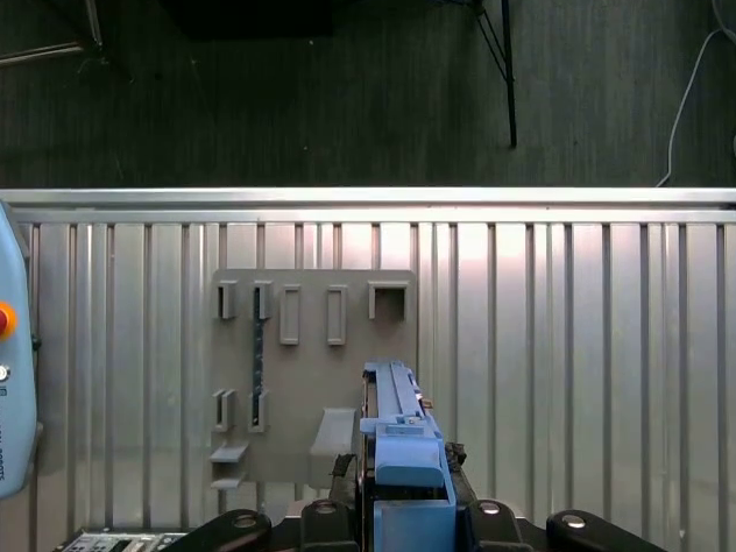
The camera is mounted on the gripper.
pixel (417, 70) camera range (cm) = 129.2
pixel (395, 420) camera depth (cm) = 15.6
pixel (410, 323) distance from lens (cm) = 46.7
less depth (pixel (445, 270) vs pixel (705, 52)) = pixel (445, 270)
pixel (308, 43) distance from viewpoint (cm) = 129.7
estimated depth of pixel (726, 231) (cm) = 47.1
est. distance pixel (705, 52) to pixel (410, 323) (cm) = 142.5
